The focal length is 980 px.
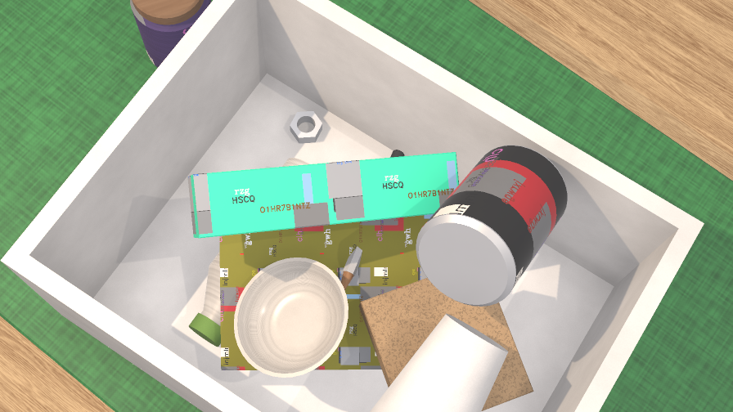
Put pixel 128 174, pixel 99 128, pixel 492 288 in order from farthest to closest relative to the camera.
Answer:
pixel 99 128 → pixel 128 174 → pixel 492 288

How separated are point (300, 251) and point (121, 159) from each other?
0.16 m

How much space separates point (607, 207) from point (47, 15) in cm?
55.2

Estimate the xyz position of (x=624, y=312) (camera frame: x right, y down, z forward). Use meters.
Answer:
(0.188, 0.078, 0.716)

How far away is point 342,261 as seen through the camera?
2.567 feet

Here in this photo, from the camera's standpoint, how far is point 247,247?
0.78 metres

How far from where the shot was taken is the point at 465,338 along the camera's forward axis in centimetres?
66.9

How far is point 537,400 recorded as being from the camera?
832mm

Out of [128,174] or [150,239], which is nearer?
[128,174]

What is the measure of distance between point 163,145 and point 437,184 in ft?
0.74

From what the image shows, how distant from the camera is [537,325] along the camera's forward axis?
0.85m

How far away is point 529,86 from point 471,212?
1.037 ft

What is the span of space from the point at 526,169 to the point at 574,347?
0.725ft

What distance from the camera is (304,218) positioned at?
70.8cm

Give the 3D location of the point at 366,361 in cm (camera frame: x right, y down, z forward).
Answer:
(0.0, 12.4, 78.5)

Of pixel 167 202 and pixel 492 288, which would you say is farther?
pixel 167 202

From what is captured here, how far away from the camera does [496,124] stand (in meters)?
0.74

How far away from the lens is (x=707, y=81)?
1.80 meters

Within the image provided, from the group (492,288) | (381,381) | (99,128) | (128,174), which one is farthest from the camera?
(99,128)

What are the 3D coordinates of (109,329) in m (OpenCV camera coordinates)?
(-0.175, 0.084, 0.669)

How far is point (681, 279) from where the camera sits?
2.872ft

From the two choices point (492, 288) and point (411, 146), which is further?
point (411, 146)

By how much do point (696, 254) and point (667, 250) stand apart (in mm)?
197
